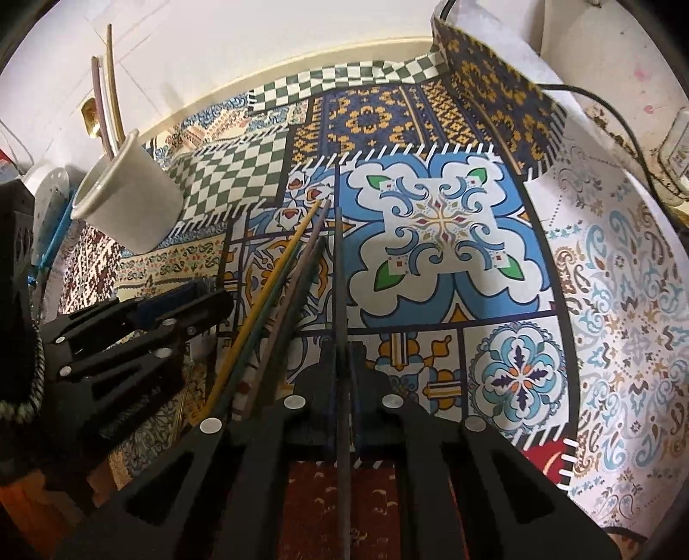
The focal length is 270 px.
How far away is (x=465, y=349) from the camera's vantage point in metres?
0.124

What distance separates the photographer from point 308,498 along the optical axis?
4.37 inches

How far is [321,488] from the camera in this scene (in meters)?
0.112

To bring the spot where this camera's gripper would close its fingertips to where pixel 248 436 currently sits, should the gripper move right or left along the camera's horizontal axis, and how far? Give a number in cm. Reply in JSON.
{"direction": "left", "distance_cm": 2.6}

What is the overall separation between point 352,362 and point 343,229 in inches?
3.68

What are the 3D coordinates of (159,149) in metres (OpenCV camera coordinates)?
(-0.261, -0.200, 0.292)

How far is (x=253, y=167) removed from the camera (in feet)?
0.704

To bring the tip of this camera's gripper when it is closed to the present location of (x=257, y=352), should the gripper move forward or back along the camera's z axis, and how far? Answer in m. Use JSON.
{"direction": "forward", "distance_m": 0.022}

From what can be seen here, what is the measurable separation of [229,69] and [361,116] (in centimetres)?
20.2

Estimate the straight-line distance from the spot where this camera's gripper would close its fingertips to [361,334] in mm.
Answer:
19

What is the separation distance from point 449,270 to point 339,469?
12.1 centimetres

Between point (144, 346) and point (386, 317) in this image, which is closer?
point (144, 346)

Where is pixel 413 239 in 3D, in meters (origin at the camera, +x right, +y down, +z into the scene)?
(0.046, -0.027, 0.153)

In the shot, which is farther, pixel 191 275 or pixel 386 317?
pixel 191 275

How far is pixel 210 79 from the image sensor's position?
242 mm

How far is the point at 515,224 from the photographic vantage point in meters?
0.141

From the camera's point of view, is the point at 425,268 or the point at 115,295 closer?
the point at 425,268

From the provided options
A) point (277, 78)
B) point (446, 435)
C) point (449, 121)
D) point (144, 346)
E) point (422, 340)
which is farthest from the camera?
point (277, 78)

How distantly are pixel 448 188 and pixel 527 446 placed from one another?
0.168 meters

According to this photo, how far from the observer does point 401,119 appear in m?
0.197

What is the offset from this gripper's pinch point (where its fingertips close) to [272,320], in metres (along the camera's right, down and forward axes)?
(-0.039, -0.015, 0.027)

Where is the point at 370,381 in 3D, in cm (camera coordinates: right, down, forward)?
(1.2, 3.3, 8.8)

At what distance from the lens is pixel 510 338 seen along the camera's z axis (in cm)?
11.9

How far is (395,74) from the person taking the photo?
0.230 meters

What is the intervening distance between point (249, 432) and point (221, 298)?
10.0cm

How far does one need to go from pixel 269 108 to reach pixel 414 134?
182 millimetres

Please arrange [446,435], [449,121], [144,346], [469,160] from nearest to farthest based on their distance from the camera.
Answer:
[446,435] → [144,346] → [469,160] → [449,121]
